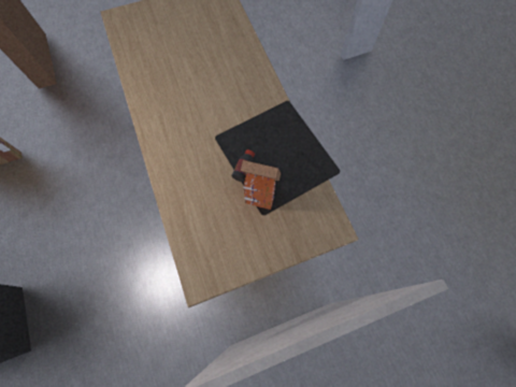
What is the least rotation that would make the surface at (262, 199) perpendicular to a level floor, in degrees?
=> 0
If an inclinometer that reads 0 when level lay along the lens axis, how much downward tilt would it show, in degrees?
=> 69
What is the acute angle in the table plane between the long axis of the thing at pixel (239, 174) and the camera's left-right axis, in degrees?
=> 67
